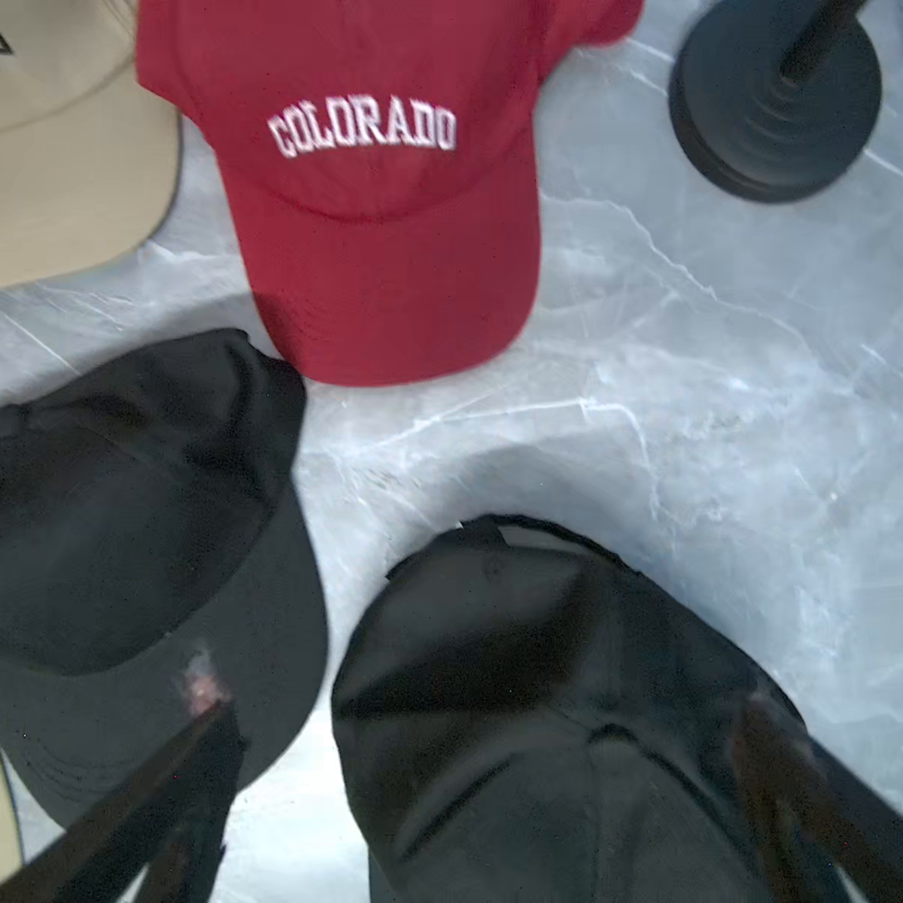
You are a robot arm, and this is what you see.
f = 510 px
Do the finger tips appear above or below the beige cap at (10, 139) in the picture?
below
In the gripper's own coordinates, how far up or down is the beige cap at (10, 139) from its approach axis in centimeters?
10.2 centimeters up
